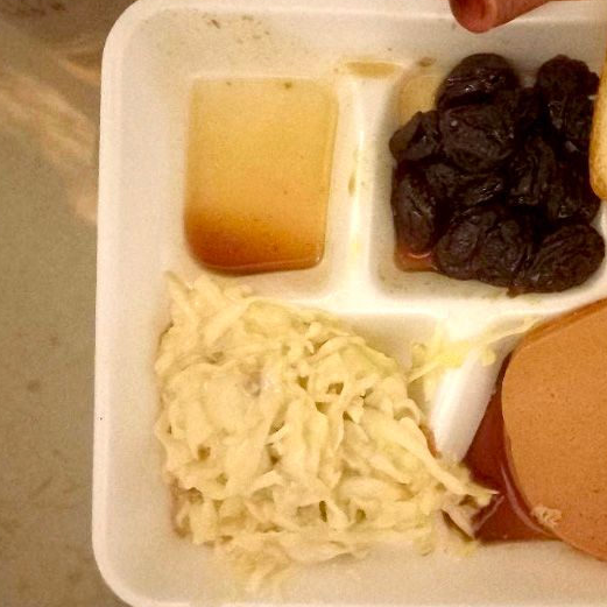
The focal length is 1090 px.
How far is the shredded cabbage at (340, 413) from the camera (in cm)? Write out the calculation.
Opposite edges: (169, 491), (491, 491)
True size ~ 10.9 cm
Size in pixels = 491 - 169 = 322 px
Depth = focal length * true size / size in pixels = 1090 * 10.9 / 322 = 36.9 cm
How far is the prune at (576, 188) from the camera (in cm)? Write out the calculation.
Opposite edges: (572, 154), (572, 220)
True size ~ 2.3 cm
Size in pixels = 220 - 154 = 66 px
Depth = focal length * true size / size in pixels = 1090 * 2.3 / 66 = 38.0 cm
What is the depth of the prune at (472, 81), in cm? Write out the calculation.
Opposite edges: (434, 100), (521, 82)
True size ~ 3.0 cm
Size in pixels = sqrt((521 - 434)**2 + (100 - 82)**2) = 89 px
Depth = focal length * true size / size in pixels = 1090 * 3.0 / 89 = 36.7 cm
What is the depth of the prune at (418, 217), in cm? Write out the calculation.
Opposite edges: (414, 170), (414, 255)
True size ~ 3.0 cm
Size in pixels = 255 - 170 = 85 px
Depth = focal length * true size / size in pixels = 1090 * 3.0 / 85 = 38.5 cm
